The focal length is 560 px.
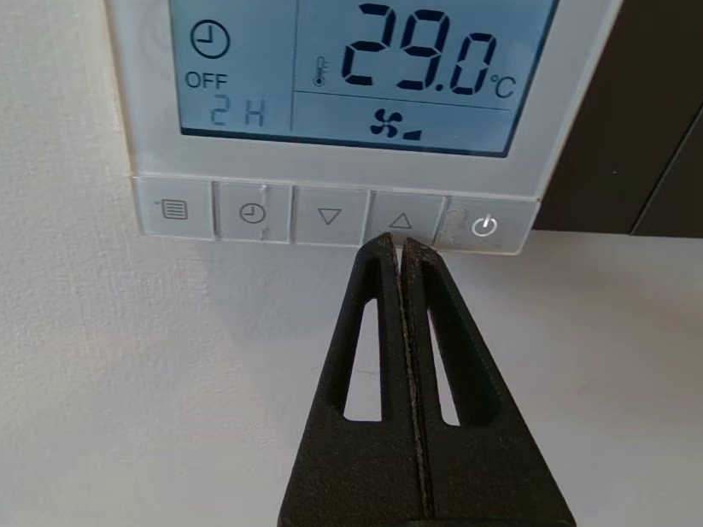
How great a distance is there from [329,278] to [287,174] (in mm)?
47

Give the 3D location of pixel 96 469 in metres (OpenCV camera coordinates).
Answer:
(-0.093, 0.075, 0.199)

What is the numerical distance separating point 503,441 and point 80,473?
0.583 feet

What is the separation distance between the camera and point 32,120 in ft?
0.386

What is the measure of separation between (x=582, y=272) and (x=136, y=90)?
0.121 m

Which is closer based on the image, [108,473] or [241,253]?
[241,253]

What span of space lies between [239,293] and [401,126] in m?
0.070

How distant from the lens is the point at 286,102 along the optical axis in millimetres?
102

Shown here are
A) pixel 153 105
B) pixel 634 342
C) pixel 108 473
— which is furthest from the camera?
pixel 108 473

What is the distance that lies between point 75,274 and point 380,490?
107 mm

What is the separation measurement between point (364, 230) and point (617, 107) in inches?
2.28

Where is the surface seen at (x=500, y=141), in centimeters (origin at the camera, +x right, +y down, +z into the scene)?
(2.9, -2.4, 10.9)

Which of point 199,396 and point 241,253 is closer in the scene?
point 241,253

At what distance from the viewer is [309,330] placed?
163mm

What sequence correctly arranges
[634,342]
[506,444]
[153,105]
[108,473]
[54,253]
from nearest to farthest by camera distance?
1. [506,444]
2. [153,105]
3. [54,253]
4. [634,342]
5. [108,473]

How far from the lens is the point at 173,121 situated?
0.335ft

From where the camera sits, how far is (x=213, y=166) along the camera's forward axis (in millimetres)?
108

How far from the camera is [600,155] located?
0.121 meters

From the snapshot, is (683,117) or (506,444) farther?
(683,117)

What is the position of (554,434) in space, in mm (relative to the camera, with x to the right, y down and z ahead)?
(74, 62, 200)

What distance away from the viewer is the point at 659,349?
177mm

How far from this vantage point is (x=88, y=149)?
123 mm

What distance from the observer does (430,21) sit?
0.094 metres
